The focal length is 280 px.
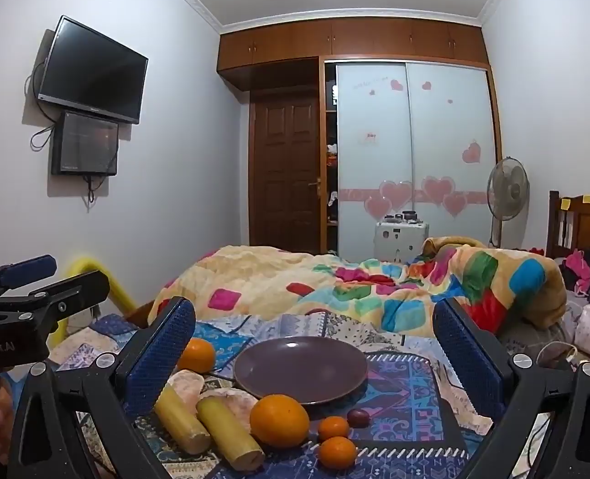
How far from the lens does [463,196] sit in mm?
1974

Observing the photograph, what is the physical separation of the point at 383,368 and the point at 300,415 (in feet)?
0.643

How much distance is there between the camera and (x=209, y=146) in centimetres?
236.3

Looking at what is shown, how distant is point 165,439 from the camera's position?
0.231 meters

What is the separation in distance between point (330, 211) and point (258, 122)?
1.417 m

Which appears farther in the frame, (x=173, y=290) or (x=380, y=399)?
(x=173, y=290)

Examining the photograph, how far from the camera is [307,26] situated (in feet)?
6.720

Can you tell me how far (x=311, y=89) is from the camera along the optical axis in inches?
107.42

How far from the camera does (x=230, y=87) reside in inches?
103.81

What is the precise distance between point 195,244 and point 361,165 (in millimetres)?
1505

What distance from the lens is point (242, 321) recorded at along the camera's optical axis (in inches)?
27.15

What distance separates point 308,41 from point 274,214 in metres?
1.808

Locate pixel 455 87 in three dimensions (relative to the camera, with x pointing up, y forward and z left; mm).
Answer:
(1277, 1851, -1345)

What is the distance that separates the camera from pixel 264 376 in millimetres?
373

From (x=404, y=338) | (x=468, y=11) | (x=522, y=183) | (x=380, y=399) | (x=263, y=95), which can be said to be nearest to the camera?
(x=380, y=399)

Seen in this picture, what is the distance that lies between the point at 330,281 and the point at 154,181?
4.516 ft

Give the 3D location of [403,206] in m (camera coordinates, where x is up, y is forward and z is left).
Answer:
(0.261, 2.127, -0.861)

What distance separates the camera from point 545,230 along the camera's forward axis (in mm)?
1257

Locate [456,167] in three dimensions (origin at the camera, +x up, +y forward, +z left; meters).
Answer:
(0.576, 1.960, -1.303)

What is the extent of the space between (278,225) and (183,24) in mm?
2217

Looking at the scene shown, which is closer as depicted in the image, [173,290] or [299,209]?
[173,290]

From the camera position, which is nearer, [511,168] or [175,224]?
[511,168]

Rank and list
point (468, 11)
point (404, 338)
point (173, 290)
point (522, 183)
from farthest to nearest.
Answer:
1. point (468, 11)
2. point (522, 183)
3. point (173, 290)
4. point (404, 338)
